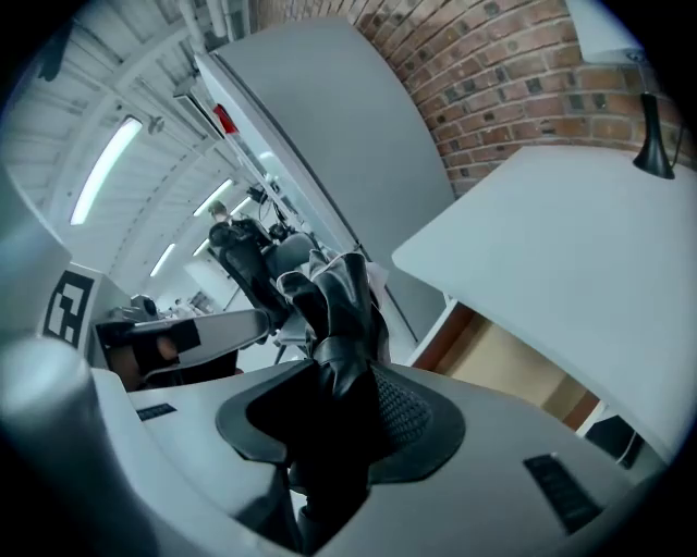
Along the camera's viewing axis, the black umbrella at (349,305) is 4 inches out.
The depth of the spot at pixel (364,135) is 16 inches.
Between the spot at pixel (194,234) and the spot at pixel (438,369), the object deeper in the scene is the spot at pixel (194,234).
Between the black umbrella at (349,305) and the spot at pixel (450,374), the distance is 14 inches.
